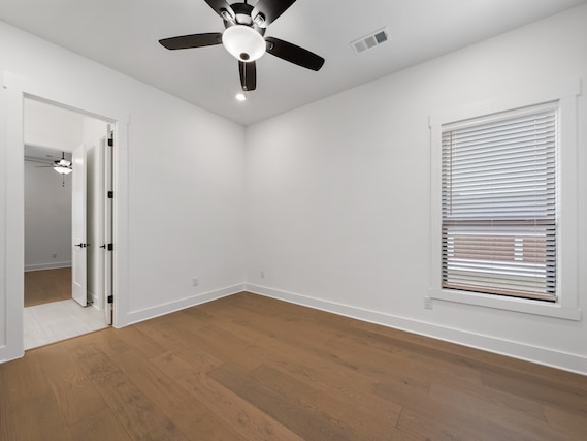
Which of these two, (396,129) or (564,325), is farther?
(396,129)

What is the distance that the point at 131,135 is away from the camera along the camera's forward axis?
309 cm

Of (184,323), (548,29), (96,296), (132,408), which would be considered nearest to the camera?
(132,408)

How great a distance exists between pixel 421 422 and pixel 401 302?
1394mm

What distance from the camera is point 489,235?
2.34 meters

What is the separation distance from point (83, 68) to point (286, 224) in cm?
295

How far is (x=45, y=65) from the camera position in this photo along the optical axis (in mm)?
2498

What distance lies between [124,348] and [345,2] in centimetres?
366

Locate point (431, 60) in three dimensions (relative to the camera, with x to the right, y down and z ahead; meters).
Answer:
(1.49, -1.71, 2.61)

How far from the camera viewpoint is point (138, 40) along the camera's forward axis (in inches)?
97.0

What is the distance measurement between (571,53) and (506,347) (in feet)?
8.44

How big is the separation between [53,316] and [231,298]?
2.21m

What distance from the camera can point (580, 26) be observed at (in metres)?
1.93

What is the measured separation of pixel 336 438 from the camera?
4.67 feet

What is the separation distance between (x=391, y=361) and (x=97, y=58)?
4.25 metres

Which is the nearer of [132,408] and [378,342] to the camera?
[132,408]

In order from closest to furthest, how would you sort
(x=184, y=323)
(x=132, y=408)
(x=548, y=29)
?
(x=132, y=408)
(x=548, y=29)
(x=184, y=323)

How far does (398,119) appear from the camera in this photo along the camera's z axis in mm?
2826

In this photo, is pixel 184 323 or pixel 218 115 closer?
pixel 184 323

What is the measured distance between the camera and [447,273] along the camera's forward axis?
254 centimetres

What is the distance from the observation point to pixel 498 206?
2291 mm

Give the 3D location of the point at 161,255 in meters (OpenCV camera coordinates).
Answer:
(-1.74, 0.47, 3.36)

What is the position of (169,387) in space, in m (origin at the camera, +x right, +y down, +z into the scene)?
(-0.92, 1.26, 1.90)
